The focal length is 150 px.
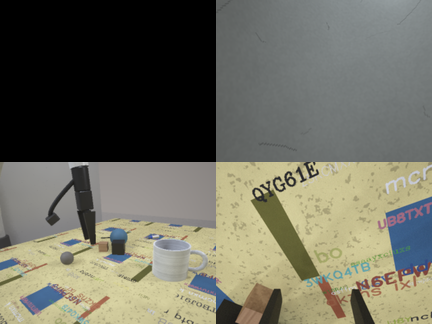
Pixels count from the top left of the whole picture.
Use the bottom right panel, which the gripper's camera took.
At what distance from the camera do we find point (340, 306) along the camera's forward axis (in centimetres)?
18.0

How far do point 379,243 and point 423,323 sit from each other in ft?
0.48

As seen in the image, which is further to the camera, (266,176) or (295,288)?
(295,288)

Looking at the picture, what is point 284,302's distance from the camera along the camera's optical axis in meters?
0.17

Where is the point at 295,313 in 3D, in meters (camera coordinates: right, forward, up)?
(-0.037, 0.185, -0.090)

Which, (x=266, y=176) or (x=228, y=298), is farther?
(x=228, y=298)

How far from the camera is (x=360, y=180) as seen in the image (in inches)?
4.18

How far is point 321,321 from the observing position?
19.7 cm

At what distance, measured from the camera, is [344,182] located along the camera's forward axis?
0.348 feet

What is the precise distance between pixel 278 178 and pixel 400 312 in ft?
0.66

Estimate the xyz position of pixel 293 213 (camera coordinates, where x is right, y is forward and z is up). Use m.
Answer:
(-0.024, 0.116, 0.024)

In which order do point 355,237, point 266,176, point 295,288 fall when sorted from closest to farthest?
point 266,176
point 355,237
point 295,288

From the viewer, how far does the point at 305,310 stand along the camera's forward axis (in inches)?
7.18

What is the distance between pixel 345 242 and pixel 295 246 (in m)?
0.04

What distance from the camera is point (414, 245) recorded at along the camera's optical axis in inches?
5.40

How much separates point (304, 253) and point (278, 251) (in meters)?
0.02

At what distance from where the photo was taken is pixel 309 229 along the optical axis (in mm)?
124
